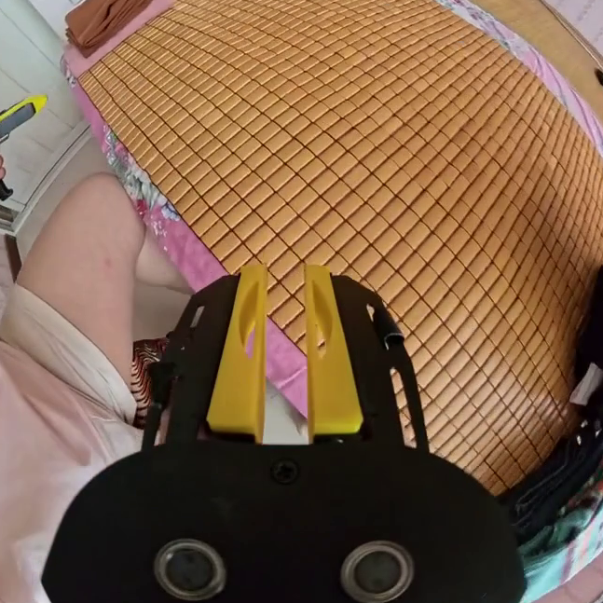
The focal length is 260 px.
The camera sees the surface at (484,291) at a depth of 36.1 centimeters.
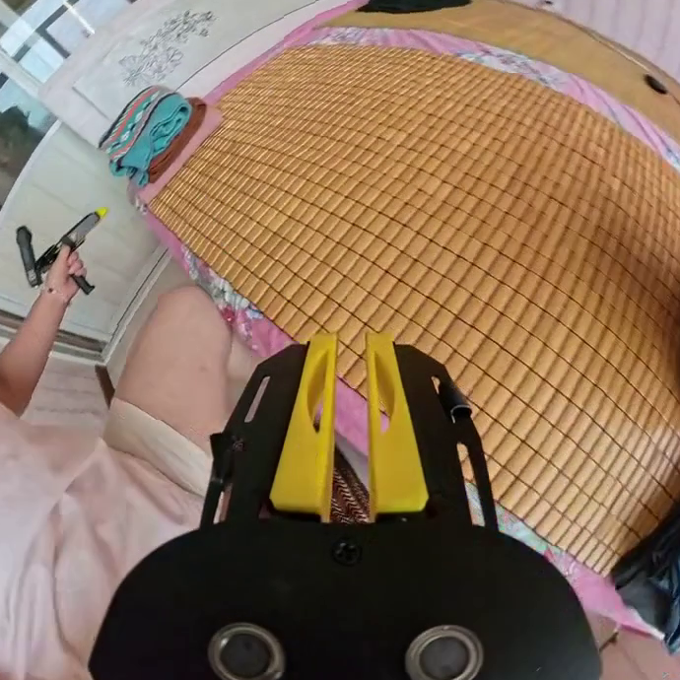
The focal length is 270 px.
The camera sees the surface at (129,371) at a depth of 42.2 centimeters.
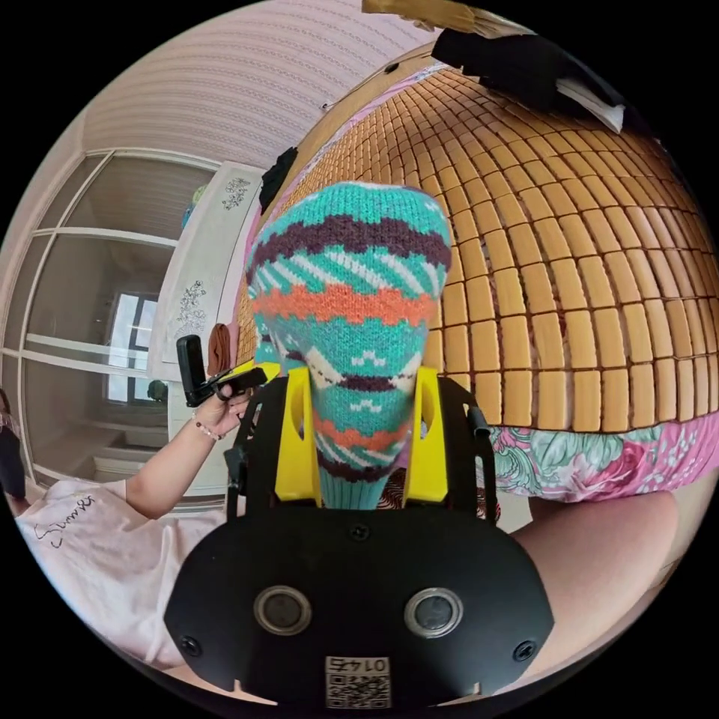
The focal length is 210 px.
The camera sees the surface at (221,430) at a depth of 32.3 centimeters.
